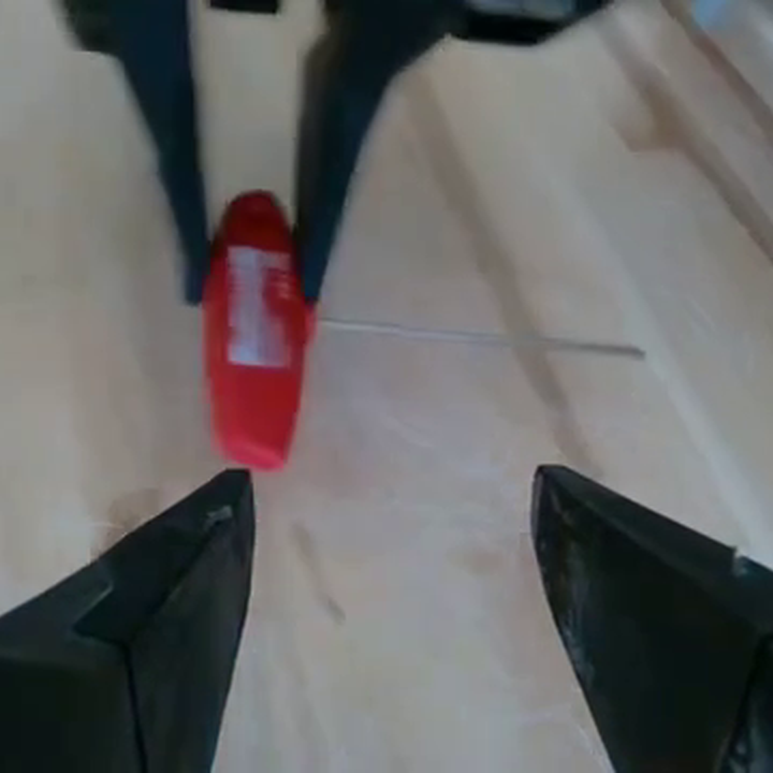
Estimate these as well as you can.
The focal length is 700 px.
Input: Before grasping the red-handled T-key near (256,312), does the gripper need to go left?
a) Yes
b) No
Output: a
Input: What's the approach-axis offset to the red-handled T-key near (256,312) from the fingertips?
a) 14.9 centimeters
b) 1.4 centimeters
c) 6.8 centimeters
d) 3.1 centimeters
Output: c
